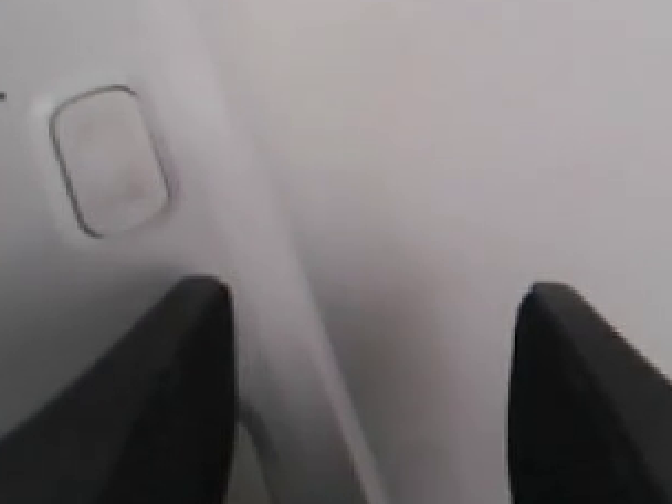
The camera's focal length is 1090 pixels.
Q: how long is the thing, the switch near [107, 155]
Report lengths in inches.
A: 0.7 in.
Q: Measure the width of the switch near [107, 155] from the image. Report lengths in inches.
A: 0.4 in.
